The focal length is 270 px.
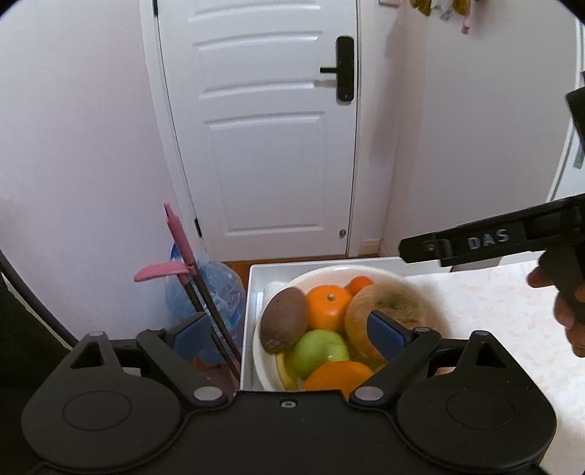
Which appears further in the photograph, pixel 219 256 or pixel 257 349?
pixel 219 256

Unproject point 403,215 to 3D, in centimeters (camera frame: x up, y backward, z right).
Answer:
(16.6, -113.5, 50.7)

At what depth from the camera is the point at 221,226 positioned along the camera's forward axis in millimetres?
1344

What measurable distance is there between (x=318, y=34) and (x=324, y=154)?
1.714 feet

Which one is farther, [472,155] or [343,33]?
[343,33]

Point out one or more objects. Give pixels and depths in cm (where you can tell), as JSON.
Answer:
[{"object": "small tangerine", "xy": [360, 283]}, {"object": "large tan speckled fruit", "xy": [387, 303], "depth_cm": 21.8}, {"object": "white door", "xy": [263, 128], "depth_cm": 102.9}, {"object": "white tray", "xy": [252, 292], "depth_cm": 30.2}, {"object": "brown kiwi", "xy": [283, 318], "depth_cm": 23.6}, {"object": "white bowl", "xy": [258, 358], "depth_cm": 23.4}]

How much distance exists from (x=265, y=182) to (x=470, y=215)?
2.809 feet

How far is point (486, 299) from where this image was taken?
0.30 meters

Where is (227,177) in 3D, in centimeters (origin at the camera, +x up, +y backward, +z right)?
(33.7, -117.0, -27.6)

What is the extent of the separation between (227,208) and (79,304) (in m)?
0.86

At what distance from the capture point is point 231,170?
1148 millimetres

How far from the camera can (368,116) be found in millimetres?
998

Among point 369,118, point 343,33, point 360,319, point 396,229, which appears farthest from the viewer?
point 396,229

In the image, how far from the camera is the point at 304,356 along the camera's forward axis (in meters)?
0.22

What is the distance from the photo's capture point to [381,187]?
4.038 feet

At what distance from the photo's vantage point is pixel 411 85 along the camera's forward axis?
2.719 feet

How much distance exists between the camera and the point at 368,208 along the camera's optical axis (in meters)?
1.31

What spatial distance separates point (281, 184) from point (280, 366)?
105.7 cm
